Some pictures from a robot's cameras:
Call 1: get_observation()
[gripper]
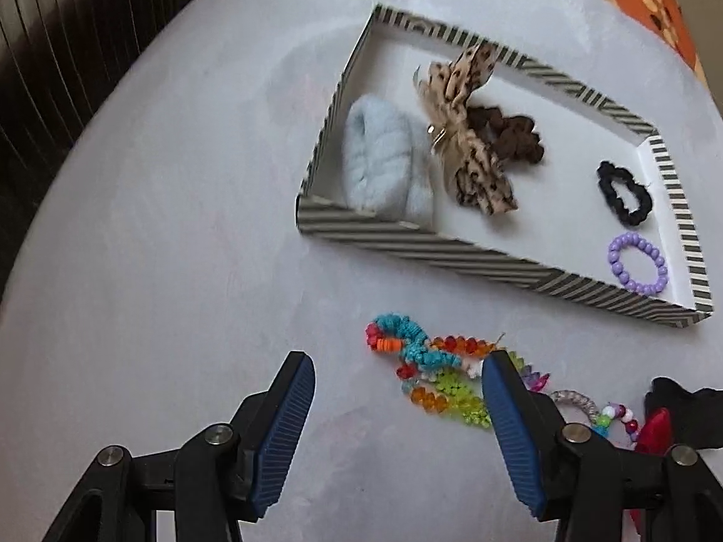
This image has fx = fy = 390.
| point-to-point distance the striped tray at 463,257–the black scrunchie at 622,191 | 21.8 cm. |
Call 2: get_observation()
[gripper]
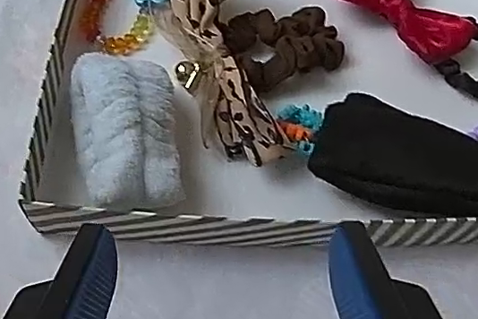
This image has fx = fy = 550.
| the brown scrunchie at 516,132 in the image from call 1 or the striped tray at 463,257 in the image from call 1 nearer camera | The striped tray. |
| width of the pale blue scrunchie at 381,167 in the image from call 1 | 5.2 cm. |
